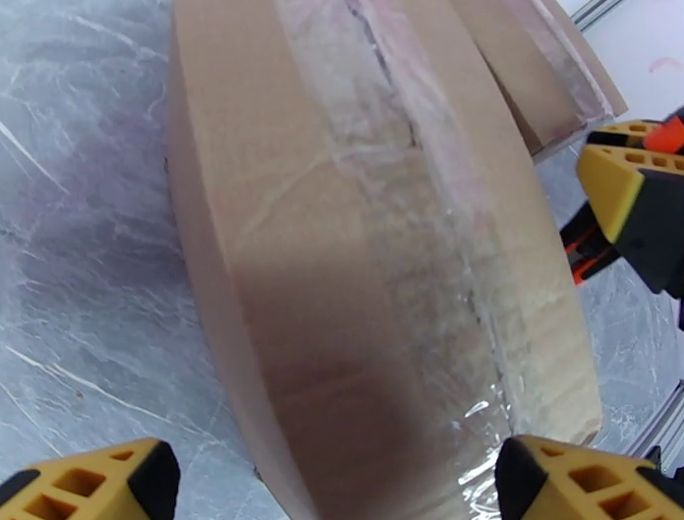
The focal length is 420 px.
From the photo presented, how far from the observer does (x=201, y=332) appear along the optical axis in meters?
0.25

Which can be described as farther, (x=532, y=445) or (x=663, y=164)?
(x=663, y=164)

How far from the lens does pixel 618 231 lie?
0.14 meters

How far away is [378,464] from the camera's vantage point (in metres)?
0.10

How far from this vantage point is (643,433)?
0.41m

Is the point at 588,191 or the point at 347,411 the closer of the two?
the point at 347,411

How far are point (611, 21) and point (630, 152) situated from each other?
712 millimetres

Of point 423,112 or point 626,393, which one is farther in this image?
point 626,393

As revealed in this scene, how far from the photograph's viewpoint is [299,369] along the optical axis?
10.5 centimetres

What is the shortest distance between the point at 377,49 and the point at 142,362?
0.712 ft

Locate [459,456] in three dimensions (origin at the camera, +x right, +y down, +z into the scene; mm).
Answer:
(35, 59, 110)

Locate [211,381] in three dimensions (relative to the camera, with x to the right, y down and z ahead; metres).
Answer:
(-0.082, 0.077, 0.244)

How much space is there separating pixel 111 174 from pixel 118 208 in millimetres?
27

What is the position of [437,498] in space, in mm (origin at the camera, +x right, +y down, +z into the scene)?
(28, 71, 105)

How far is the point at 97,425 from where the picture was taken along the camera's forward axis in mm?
207

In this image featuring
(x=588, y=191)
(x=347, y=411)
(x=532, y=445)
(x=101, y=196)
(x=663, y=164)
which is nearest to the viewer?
(x=532, y=445)

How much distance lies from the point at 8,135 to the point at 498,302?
1.097ft

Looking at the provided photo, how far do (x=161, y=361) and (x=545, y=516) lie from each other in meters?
0.23

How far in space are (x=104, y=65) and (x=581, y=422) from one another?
1.258ft

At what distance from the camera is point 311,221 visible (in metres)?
0.11

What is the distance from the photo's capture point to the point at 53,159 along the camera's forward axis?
0.23 metres

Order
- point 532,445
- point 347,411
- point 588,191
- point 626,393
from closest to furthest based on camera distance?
1. point 532,445
2. point 347,411
3. point 588,191
4. point 626,393

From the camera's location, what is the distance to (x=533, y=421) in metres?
0.12
